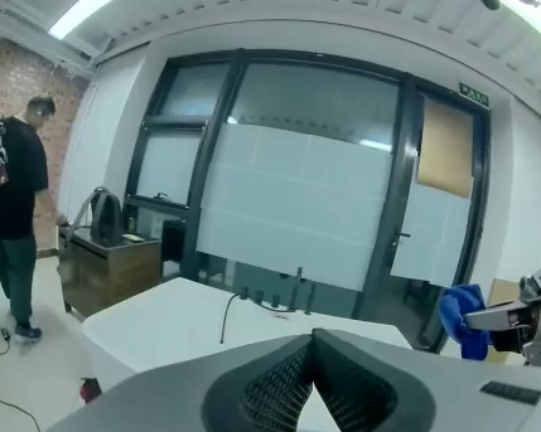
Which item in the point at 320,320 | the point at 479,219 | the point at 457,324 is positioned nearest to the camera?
the point at 457,324

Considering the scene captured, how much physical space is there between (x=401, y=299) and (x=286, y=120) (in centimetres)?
186.5

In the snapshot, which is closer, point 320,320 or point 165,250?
point 320,320

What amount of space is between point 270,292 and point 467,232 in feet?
6.357

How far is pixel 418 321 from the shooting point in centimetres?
128.3

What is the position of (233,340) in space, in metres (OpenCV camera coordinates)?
(-0.215, 0.640, 0.878)

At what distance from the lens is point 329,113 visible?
4.946 ft

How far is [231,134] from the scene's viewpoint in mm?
1621

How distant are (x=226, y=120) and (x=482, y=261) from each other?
2.709m

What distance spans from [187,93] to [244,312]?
2029 millimetres

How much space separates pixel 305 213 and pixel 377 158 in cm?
76.3

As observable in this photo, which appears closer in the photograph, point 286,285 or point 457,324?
point 457,324

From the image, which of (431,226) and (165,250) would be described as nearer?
(431,226)

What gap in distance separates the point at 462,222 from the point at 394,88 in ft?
4.681

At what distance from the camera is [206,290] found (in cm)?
107.5

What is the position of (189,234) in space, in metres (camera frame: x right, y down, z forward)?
(-0.677, 0.145, 1.580)

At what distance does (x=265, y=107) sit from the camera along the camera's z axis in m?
1.612

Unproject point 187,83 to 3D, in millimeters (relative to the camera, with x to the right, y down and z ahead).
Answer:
(-879, -1346, 1769)

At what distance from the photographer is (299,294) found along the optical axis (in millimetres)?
1473

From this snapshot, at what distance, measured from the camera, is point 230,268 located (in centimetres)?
159.9

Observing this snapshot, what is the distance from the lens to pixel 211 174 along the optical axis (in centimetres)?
162.9

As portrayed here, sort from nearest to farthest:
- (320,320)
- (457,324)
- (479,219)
(457,324) < (320,320) < (479,219)

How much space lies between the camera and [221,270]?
161.6cm
